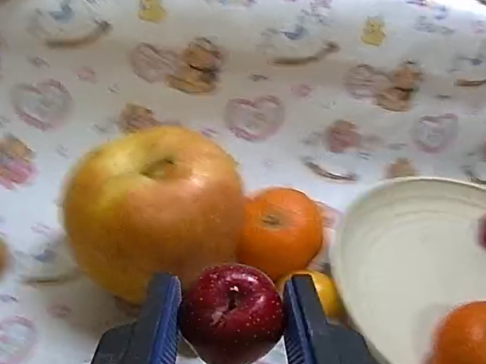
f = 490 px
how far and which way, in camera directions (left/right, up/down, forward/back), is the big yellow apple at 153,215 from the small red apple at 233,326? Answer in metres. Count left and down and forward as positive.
(0.030, -0.015, 0.086)
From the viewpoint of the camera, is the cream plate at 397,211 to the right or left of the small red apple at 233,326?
right
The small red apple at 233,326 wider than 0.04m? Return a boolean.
False
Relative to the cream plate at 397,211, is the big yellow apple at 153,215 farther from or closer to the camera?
closer
